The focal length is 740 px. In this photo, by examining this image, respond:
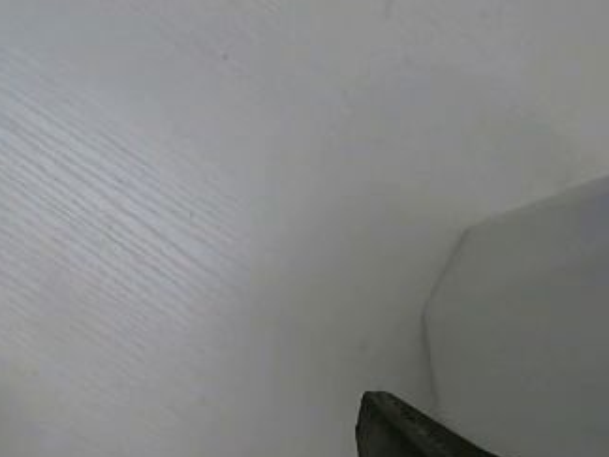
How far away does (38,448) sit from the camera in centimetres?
31.3

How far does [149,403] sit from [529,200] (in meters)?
0.271

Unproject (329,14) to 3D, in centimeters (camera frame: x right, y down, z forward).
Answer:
(1.2, -11.6, 42.7)

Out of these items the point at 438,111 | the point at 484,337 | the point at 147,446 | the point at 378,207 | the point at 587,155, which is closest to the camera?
the point at 147,446

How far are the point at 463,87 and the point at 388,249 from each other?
4.44 inches

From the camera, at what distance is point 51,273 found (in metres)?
0.328

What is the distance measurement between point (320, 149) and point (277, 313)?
92 mm

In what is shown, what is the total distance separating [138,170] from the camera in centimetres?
35.8

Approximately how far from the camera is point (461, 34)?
0.474 meters

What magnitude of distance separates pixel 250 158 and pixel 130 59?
78mm

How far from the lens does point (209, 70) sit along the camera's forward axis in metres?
0.385

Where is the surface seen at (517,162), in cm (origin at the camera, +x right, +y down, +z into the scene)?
(12.7, -3.8, 48.4)

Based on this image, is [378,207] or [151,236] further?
[378,207]

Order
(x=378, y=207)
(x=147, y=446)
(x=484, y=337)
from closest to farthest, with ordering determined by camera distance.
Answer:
(x=147, y=446) → (x=484, y=337) → (x=378, y=207)

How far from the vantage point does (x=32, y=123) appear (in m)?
0.334

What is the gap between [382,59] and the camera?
44.2 cm

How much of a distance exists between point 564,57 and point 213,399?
1.051 feet

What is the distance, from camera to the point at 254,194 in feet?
1.274

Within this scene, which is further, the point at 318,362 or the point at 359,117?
the point at 359,117

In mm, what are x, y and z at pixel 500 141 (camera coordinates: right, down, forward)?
(115, -50, 479)

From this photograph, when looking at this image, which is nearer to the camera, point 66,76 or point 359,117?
point 66,76

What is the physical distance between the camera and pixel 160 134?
36.6 cm

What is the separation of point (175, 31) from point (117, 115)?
0.055 metres
